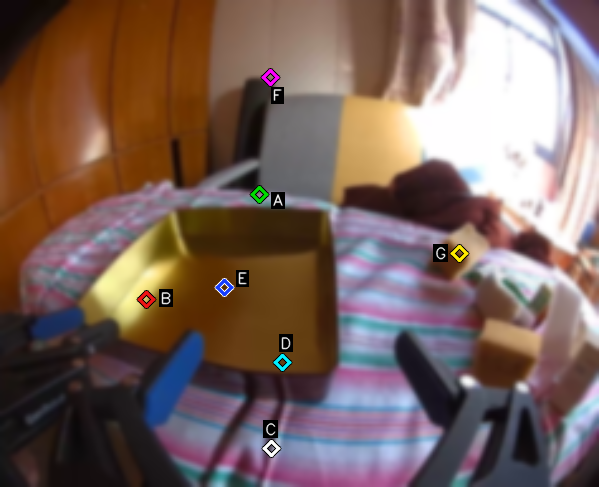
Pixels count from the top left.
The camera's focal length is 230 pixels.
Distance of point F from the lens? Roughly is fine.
~102 centimeters

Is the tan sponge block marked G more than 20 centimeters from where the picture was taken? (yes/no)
Yes

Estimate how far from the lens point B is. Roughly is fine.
~25 centimeters

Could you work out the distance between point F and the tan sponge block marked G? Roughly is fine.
~136 centimeters

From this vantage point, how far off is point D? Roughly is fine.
~20 centimeters

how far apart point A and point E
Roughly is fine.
~34 centimeters

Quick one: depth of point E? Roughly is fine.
~28 centimeters

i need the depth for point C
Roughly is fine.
~13 centimeters

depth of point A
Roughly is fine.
~55 centimeters

